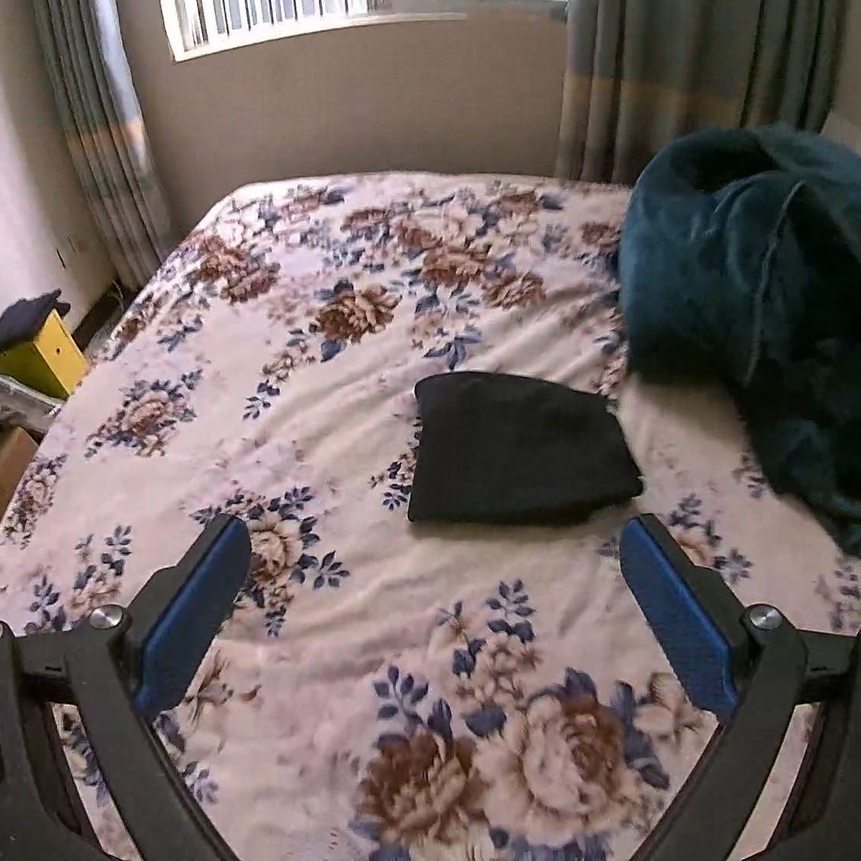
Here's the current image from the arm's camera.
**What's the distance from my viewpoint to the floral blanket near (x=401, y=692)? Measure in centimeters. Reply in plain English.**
The estimated depth of the floral blanket near (x=401, y=692) from the camera is 43.3 cm.

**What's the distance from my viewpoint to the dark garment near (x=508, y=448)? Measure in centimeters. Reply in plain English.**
The estimated depth of the dark garment near (x=508, y=448) from the camera is 65.2 cm.

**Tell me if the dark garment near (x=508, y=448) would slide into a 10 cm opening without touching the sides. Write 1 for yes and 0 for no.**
0

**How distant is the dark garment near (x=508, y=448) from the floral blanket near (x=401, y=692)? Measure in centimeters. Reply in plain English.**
The straight-line distance between the floral blanket near (x=401, y=692) and the dark garment near (x=508, y=448) is 35.8 cm.

